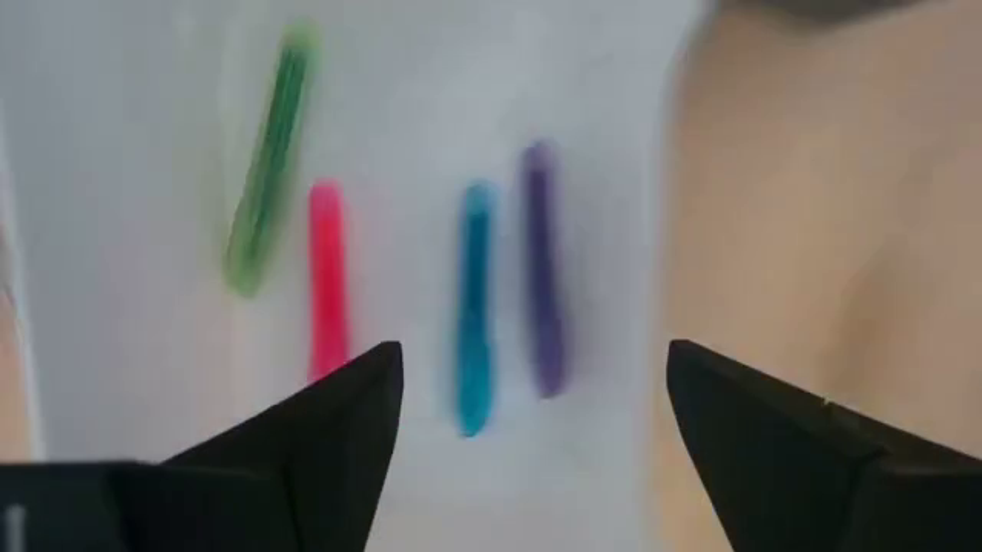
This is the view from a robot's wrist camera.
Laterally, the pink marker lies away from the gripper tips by 6.7cm to the left.
